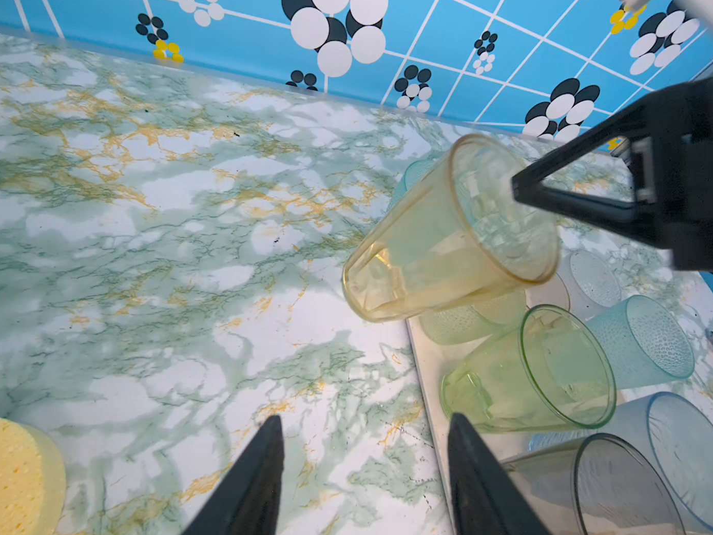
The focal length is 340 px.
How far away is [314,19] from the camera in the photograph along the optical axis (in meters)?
0.469

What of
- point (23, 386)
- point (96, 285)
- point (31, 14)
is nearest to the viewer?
point (23, 386)

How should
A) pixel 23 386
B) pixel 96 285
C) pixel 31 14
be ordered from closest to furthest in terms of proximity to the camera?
pixel 23 386
pixel 96 285
pixel 31 14

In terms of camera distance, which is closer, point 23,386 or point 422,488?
point 23,386

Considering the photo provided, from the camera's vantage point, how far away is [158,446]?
281 mm

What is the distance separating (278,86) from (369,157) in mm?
178

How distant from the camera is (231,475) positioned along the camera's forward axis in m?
0.074

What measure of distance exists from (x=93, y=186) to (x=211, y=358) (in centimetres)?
21.0

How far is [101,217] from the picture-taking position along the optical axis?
34.2 cm

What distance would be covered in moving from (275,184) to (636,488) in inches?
16.31

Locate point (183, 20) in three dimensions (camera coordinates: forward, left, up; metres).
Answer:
(0.447, 0.236, 0.316)

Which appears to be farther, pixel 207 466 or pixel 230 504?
pixel 207 466

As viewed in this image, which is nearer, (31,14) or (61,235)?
(61,235)

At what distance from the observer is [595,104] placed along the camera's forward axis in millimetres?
678

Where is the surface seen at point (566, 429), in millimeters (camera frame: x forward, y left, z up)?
(247, -146, -104)

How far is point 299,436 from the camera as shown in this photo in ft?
1.029

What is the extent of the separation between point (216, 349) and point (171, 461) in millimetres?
82

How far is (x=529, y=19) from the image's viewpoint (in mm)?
513

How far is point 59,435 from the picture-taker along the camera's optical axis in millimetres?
266

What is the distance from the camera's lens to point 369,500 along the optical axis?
309mm

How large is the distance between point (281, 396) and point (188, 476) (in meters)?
0.084

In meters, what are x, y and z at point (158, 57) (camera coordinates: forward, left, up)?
(0.483, 0.287, 0.287)

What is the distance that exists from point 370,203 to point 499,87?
36.9cm
